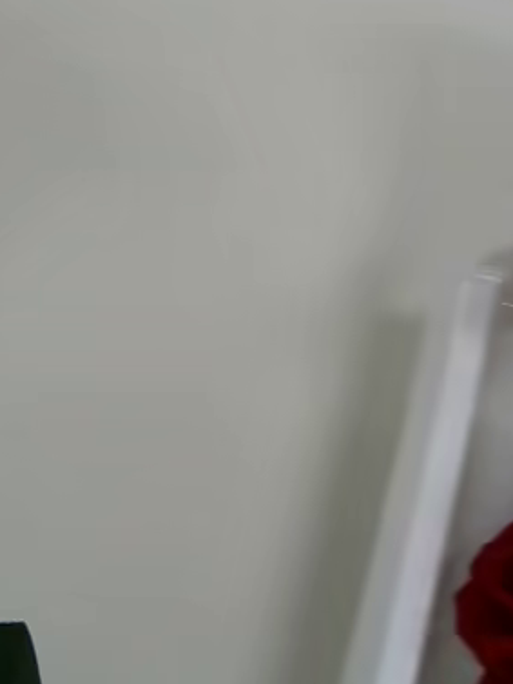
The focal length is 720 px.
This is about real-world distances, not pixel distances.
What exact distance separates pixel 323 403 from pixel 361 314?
3.7 centimetres

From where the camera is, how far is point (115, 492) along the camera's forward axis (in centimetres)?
25.9

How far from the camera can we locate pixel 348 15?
0.28 m

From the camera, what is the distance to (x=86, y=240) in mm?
265

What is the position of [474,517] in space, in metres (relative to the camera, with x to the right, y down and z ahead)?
(0.080, 0.064, 0.263)

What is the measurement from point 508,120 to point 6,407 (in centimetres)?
22.3

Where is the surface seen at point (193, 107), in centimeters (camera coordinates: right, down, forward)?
(-2.5, -9.1, 27.1)

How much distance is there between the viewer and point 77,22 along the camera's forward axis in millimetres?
271

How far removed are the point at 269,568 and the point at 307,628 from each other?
2.5cm

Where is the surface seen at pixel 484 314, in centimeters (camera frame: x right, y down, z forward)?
(7.6, -0.9, 23.4)

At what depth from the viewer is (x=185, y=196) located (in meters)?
0.27

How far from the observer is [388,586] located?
0.752 feet

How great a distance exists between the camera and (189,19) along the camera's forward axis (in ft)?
0.90

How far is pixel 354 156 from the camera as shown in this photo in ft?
0.90

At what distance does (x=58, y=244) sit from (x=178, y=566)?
4.88 inches

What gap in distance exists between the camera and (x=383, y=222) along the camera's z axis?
27.3 cm

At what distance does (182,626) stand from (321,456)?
0.251ft

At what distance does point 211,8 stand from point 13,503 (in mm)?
201
